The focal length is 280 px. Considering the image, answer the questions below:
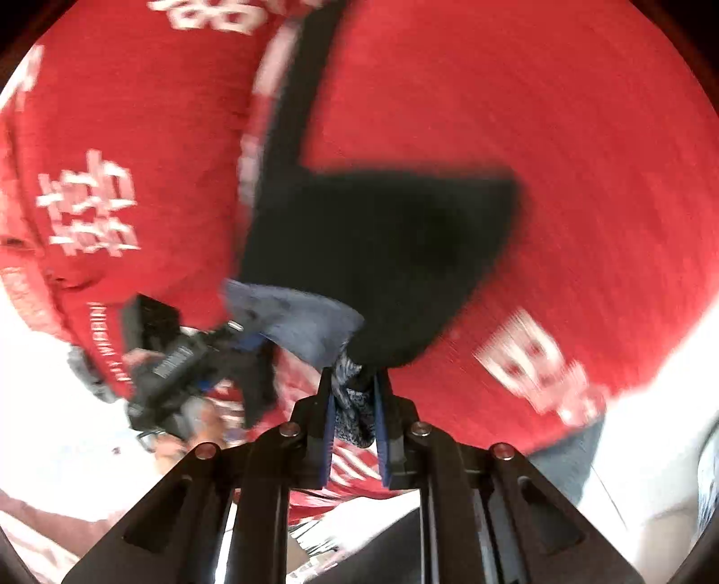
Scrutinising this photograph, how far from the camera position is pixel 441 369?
184 millimetres

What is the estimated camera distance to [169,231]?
0.411 meters

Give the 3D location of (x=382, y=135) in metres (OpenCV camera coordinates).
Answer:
(0.019, -0.109, 0.152)

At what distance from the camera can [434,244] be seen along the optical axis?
0.531ft

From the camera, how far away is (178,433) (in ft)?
0.604

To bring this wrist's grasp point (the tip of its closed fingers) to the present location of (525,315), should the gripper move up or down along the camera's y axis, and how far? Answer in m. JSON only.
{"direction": "up", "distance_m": 0.031}

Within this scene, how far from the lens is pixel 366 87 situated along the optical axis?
5.70 inches

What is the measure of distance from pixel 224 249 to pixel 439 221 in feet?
1.605

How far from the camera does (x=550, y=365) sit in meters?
0.125

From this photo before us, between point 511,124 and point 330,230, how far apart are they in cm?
15.5

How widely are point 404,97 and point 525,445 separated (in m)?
0.241

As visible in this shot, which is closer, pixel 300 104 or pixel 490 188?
pixel 490 188

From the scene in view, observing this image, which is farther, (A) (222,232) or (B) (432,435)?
(A) (222,232)

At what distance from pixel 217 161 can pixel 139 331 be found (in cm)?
29.5

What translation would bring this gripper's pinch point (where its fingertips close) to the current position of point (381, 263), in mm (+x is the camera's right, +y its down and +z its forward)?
(19, -66, 60)

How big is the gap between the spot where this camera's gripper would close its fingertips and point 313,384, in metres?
0.197

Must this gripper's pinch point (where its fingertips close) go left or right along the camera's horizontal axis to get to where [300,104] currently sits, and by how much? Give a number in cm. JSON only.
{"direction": "left", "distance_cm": 4.8}

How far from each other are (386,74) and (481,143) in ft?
0.256

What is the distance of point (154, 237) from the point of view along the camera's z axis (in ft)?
1.344

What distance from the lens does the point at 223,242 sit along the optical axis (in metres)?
0.507

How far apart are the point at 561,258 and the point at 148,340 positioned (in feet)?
1.066

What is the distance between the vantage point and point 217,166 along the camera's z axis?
36.3 centimetres

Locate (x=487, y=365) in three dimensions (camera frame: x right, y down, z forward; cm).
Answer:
(8.6, 3.8, 15.8)

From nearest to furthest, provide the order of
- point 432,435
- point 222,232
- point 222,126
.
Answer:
point 432,435 < point 222,126 < point 222,232

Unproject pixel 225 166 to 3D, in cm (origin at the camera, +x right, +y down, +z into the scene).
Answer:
(-20.7, -22.7, 37.4)

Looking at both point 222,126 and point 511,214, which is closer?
point 511,214

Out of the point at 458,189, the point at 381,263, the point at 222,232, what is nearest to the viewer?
the point at 458,189
